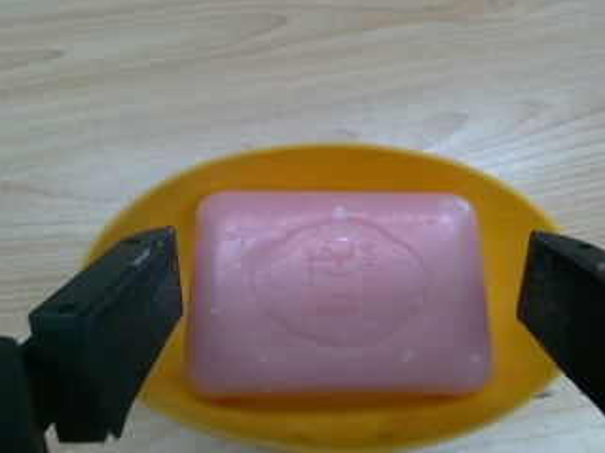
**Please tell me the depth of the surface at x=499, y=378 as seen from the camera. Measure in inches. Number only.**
4

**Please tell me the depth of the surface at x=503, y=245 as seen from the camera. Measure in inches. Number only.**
5

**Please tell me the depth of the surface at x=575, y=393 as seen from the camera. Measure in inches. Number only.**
6

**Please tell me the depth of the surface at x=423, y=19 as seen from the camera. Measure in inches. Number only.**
8

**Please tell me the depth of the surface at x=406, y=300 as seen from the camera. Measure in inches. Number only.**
4

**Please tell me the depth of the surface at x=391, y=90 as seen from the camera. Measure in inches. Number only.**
7

